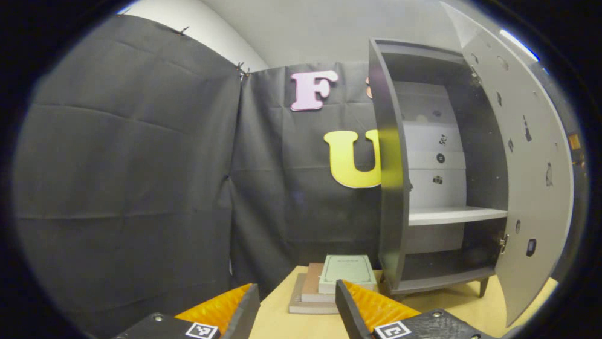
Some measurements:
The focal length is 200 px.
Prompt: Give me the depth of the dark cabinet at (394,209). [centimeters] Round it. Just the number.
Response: 50

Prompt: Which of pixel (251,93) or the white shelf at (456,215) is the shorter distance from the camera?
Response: white shelf at (456,215)

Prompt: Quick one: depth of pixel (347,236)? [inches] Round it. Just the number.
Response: 35

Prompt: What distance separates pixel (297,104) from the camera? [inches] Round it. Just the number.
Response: 43

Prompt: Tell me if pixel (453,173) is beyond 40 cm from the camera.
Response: yes

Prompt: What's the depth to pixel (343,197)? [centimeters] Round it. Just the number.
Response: 92

